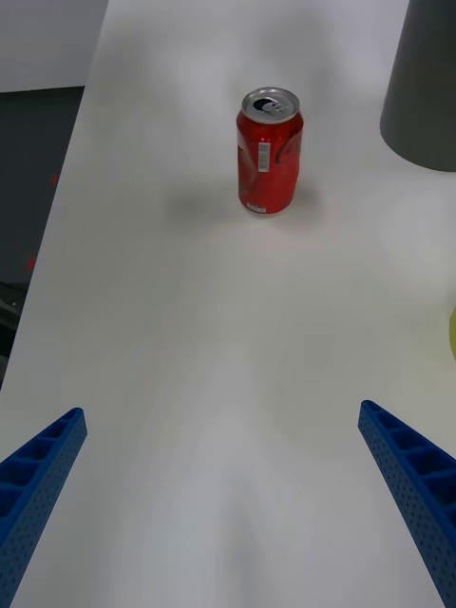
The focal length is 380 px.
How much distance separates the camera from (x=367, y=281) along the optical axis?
409mm

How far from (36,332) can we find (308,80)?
0.554 metres

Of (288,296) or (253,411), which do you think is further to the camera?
(288,296)

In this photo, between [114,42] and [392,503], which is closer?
[392,503]

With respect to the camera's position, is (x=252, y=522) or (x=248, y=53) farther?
(x=248, y=53)

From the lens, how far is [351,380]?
35.7cm

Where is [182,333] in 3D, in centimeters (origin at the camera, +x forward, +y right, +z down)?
(37.6, -4.1, 2.7)

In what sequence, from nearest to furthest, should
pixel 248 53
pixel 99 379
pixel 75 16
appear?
1. pixel 99 379
2. pixel 248 53
3. pixel 75 16

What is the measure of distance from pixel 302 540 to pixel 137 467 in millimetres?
146

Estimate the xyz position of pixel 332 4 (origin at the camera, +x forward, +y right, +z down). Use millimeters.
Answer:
(721, 211, -592)

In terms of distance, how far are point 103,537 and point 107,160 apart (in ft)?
1.419

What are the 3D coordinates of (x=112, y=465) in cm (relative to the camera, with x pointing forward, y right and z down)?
(31.5, -9.5, 13.4)

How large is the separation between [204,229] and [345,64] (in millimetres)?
429

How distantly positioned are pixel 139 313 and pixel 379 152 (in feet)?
1.288

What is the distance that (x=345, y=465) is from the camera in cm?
32.1

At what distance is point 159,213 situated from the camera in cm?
45.1

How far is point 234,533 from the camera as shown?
295 millimetres

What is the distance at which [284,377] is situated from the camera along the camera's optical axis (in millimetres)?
358

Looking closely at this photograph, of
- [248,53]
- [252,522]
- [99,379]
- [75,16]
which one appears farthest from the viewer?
[75,16]

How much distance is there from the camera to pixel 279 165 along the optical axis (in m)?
0.384

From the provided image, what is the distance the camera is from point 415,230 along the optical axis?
17.36 inches

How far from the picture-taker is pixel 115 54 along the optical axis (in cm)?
61.9

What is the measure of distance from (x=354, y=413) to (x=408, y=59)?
0.401 m
